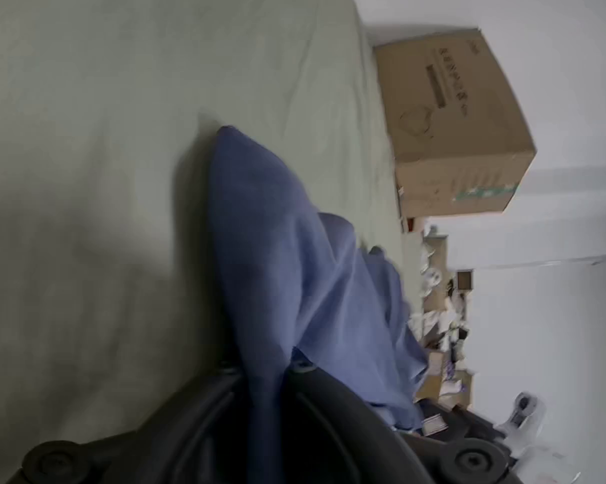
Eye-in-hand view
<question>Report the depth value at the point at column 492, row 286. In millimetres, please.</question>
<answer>2985</answer>
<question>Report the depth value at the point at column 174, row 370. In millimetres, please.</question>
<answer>93</answer>
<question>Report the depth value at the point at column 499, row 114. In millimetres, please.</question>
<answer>738</answer>
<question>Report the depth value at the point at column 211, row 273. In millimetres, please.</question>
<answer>115</answer>
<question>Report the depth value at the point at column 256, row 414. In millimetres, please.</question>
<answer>83</answer>
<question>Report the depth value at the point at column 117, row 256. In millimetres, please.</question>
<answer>75</answer>
